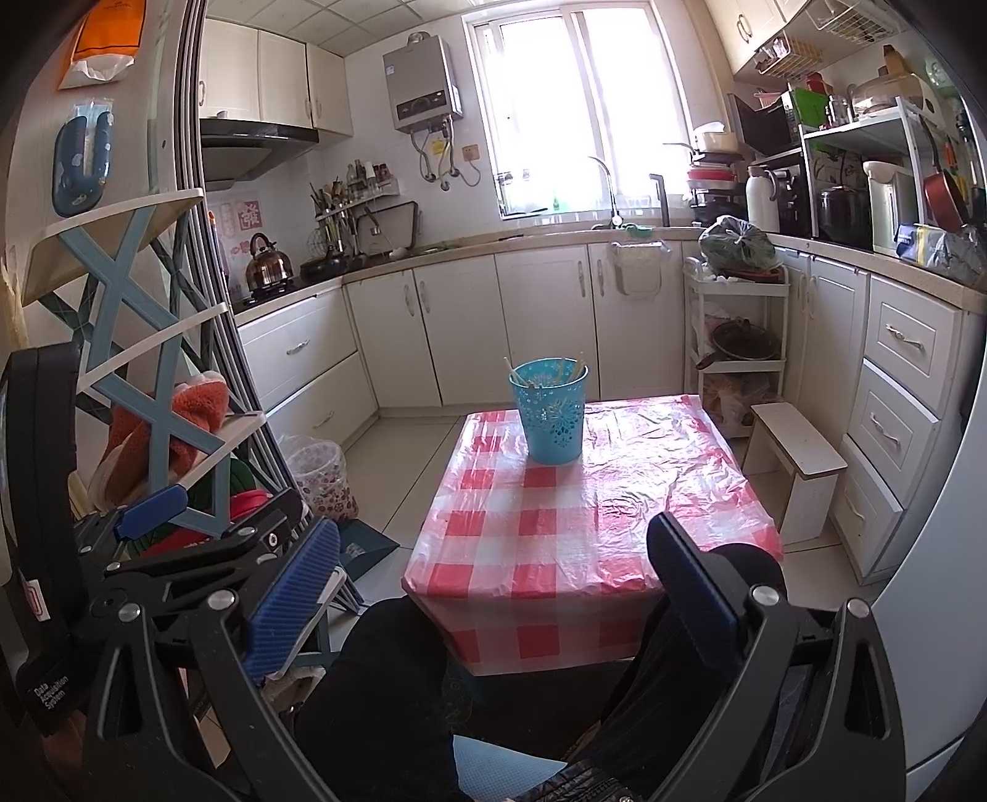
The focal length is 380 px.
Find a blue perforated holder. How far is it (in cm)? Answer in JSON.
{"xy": [548, 409], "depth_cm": 61.1}
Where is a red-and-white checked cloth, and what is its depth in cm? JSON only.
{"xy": [591, 512], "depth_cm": 54.0}
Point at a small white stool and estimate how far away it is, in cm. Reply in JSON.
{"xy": [799, 468], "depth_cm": 71.2}
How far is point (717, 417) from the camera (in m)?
1.205
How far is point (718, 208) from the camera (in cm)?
132.3
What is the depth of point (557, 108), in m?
1.515
